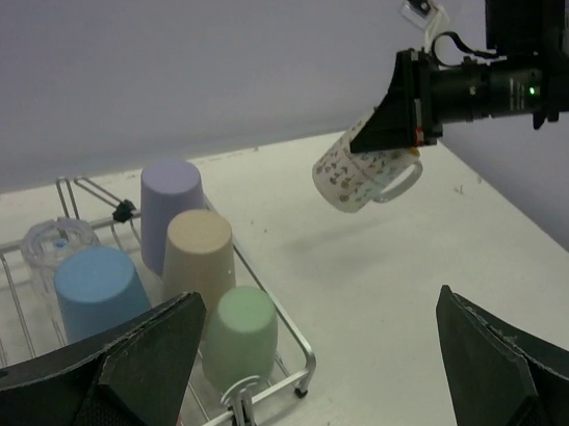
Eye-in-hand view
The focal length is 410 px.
In this wrist-cam shot, is the white speckled mug on the left or the right side of the fingers? Tell me briefly.

Confirmed: right.

I need the approach-axis distance from the fingertips to the dish rack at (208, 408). Tell me briefly.

The dish rack: 0.089 metres.

left or right of the jaws: the dish rack
Answer in a sentence.

For the dish rack, it's left.

